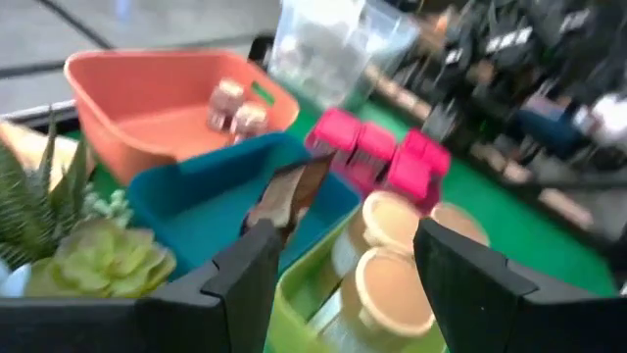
A person stands in front of the camera, facing it. Which of their hands, left or right, is farther from the orange tray at (142, 89)?
Answer: left
If every pixel's x were replaced by width minus x, which side would the orange tray at (142, 89) land on, right or left?
Answer: right
